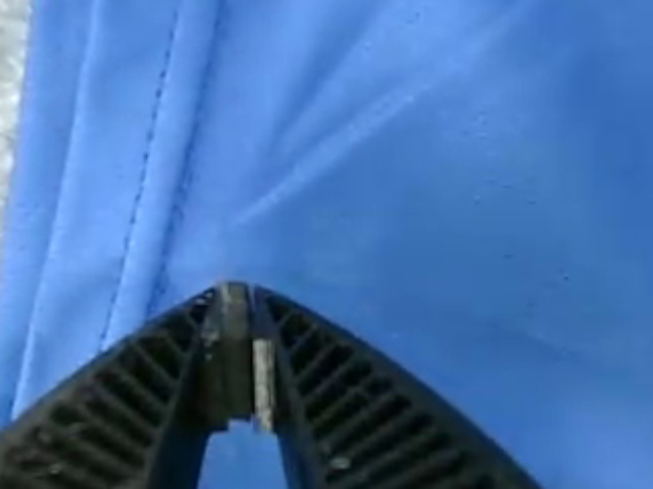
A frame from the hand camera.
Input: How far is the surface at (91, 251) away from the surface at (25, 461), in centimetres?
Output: roughly 4.4 centimetres
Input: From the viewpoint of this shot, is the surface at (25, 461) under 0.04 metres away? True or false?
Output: false
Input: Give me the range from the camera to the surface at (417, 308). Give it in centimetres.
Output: roughly 14.1 centimetres
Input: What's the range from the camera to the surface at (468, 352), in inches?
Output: roughly 5.7 inches
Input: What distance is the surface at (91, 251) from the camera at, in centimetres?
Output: roughly 13.2 centimetres
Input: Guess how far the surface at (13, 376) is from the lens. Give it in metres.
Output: roughly 0.143 metres
